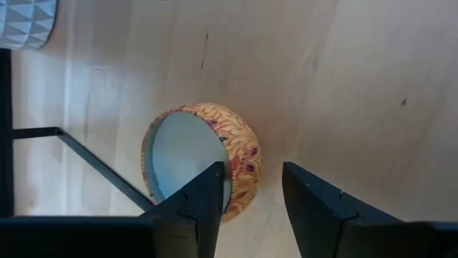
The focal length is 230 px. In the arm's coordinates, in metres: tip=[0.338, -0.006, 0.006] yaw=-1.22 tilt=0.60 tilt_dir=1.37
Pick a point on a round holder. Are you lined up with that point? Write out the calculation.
Round holder: at (204, 159)
Spot straight below the gripper: (252, 171)
Offset right in the picture ≈ -0.020 m
Offset up in the picture ≈ 0.006 m
Picture right, in the arm's axes = (cos(yaw), sin(yaw)) = (cos(-1.22), sin(-1.22)) = (0.344, -0.939)
Picture up, in the arm's axes = (-sin(yaw), cos(yaw)) = (0.939, 0.344)
Move = offset right × picture right + offset up × picture up = -0.020 × (0.344, -0.939) + 0.006 × (0.939, 0.344) = (-0.001, 0.021) m
New position = tip + move = (0.338, -0.006) + (-0.001, 0.021) = (0.337, 0.015) m
Distance to move = √((-0.001)² + 0.021²) = 0.021 m
Lined up (within 0.02 m)? 0.021 ≥ 0.02, so no
